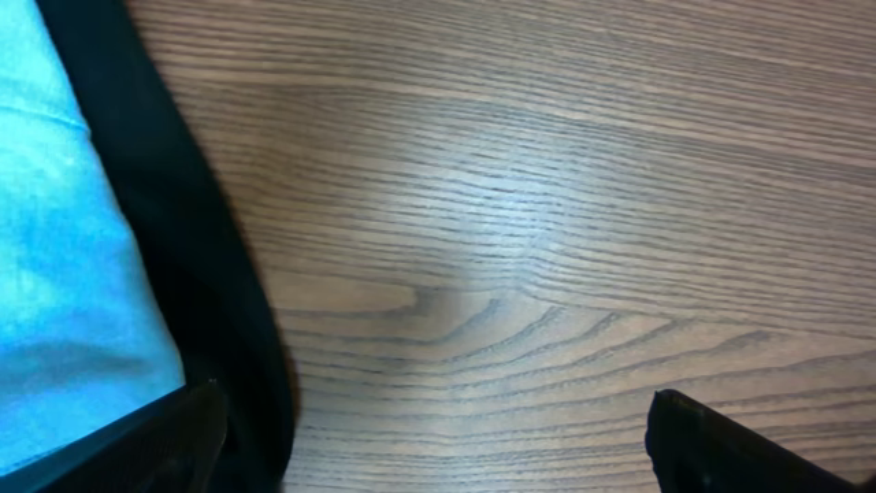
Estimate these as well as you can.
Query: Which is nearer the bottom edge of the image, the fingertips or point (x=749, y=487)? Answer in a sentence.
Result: Point (x=749, y=487) is nearer the bottom of the image than the fingertips.
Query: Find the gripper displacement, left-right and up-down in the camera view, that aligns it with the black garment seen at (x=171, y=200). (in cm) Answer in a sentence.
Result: Before approaching the black garment seen at (x=171, y=200), the arm must first move 11.0 centimeters left and 0.9 centimeters up.
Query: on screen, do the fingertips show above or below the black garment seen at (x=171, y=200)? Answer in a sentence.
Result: The fingertips appear below the black garment seen at (x=171, y=200) in the 2D image.
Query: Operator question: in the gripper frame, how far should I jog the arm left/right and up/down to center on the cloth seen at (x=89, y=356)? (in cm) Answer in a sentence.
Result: The alignment correction needed for the cloth seen at (x=89, y=356) in the gripper frame is 12.7 centimeters left and 3.4 centimeters down.
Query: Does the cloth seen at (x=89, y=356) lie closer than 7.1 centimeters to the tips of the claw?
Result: no
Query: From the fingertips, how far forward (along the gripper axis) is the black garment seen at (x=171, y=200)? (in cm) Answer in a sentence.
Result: The gripper's remaining advance to be level with the black garment seen at (x=171, y=200) is 10.1 centimeters.
